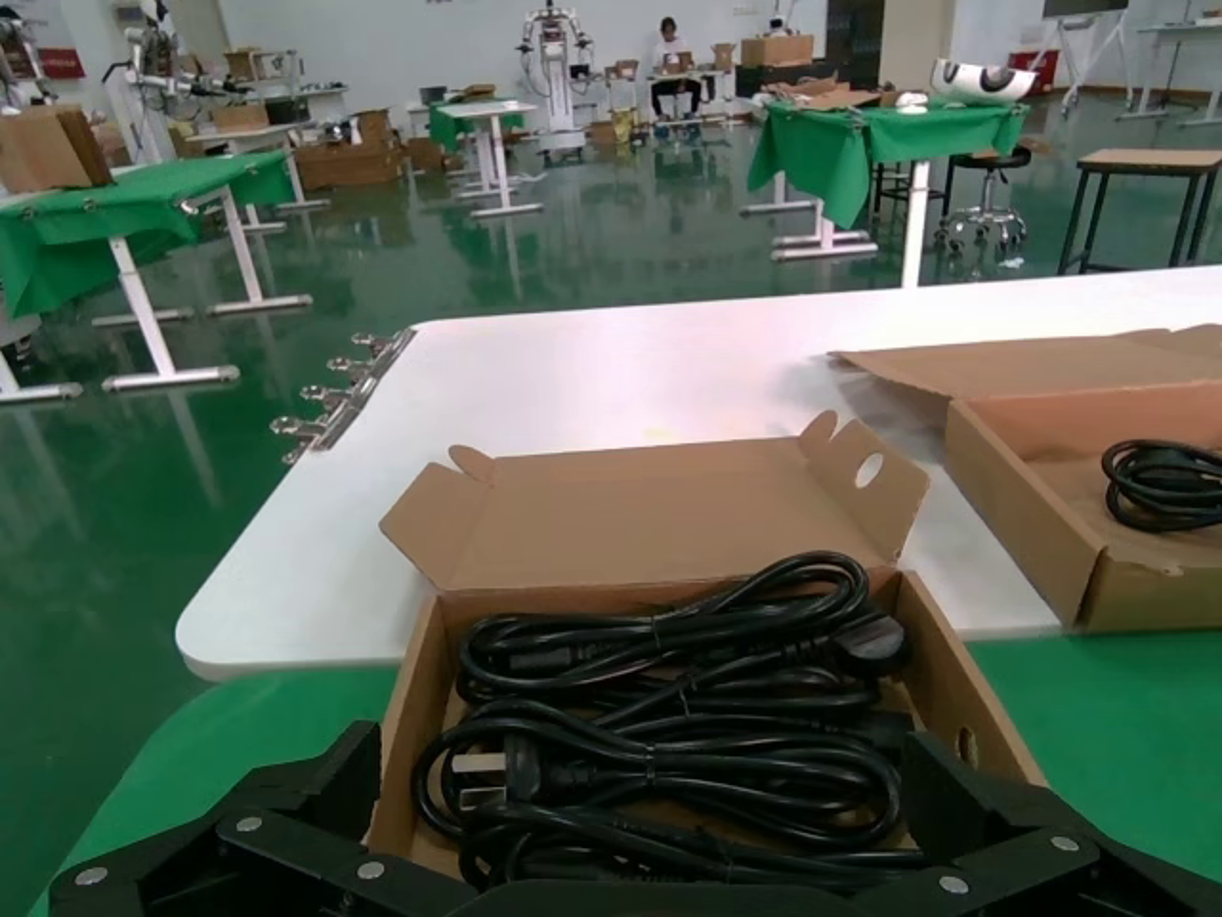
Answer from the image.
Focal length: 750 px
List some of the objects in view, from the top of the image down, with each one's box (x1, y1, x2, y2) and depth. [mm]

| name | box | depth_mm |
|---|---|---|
| cardboard box | [741, 34, 815, 67] | 4097 |
| cardboard box | [712, 42, 737, 73] | 5940 |
| cardboard box | [225, 46, 260, 82] | 5882 |
| green tablecloth | [748, 101, 1027, 227] | 2562 |
| green tablecloth | [430, 103, 525, 153] | 5387 |
| cardboard box | [212, 103, 269, 134] | 5183 |
| cardboard box | [0, 105, 113, 193] | 2620 |
| cardboard box | [353, 109, 393, 143] | 5871 |
| cardboard box | [588, 120, 617, 145] | 6323 |
| cardboard box | [403, 138, 447, 172] | 6174 |
| cardboard box | [296, 143, 403, 191] | 5843 |
| green tablecloth | [0, 151, 292, 317] | 2599 |
| cardboard box | [947, 382, 1222, 632] | 502 |
| cardboard box | [369, 413, 1041, 875] | 435 |
| black power cable | [1102, 439, 1222, 533] | 437 |
| black power cable | [412, 552, 924, 892] | 320 |
| green tablecloth | [63, 632, 1222, 881] | 322 |

